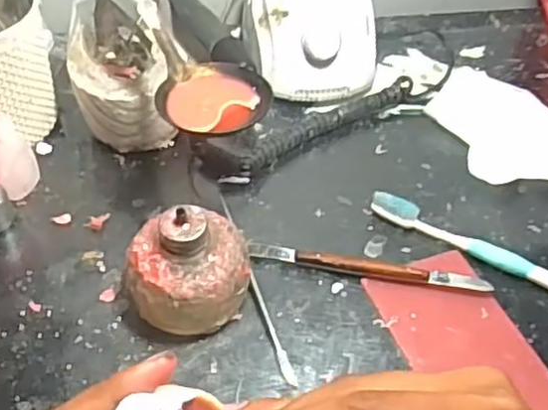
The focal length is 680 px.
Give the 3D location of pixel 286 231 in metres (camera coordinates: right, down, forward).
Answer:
(0.009, 0.019, 0.492)

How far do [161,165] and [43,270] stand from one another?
12.5 centimetres

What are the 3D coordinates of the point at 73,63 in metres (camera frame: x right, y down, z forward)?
(-0.146, -0.104, 0.492)

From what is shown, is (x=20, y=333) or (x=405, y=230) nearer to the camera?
(x=20, y=333)

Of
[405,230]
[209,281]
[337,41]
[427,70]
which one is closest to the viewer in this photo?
[209,281]

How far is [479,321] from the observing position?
437 mm

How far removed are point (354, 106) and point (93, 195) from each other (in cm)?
22.1

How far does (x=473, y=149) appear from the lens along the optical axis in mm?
509

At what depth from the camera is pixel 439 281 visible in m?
0.45

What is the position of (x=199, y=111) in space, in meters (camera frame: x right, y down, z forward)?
(-0.046, -0.058, 0.421)

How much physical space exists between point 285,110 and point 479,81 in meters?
0.17

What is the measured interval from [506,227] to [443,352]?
0.12 m

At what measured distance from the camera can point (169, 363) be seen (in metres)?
0.27

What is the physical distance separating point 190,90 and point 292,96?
0.499ft

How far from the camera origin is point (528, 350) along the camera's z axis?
0.42 m

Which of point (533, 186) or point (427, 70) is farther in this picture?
point (427, 70)

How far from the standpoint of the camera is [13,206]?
0.49m

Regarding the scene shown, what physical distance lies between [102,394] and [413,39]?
0.49 m

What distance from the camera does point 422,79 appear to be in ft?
2.00

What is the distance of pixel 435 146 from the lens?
1.808 feet

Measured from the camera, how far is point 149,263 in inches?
15.77

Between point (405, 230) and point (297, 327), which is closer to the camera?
point (297, 327)

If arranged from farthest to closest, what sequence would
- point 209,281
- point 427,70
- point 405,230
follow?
1. point 427,70
2. point 405,230
3. point 209,281
